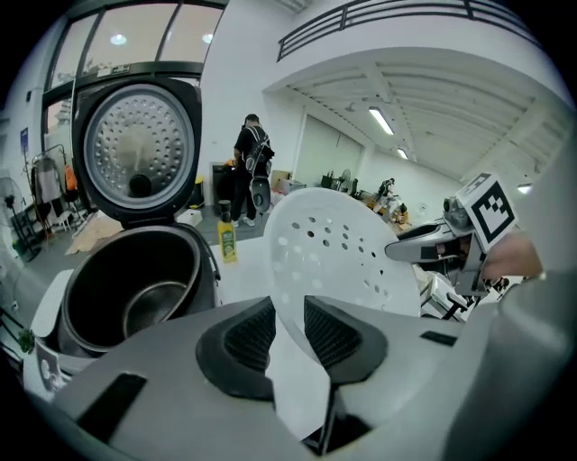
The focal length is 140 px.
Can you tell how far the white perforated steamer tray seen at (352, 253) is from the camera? about 6.5 inches
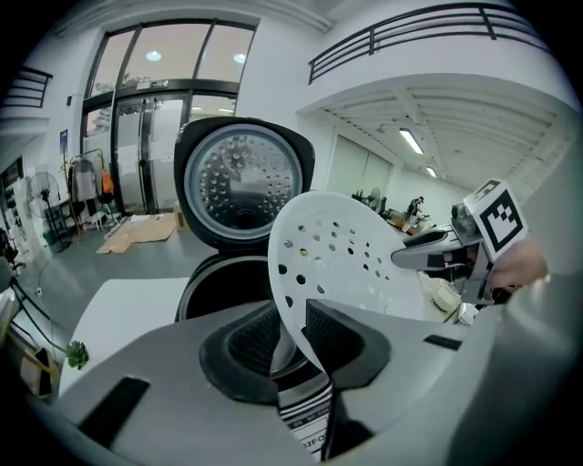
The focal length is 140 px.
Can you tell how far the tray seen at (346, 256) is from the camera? about 6.3 inches
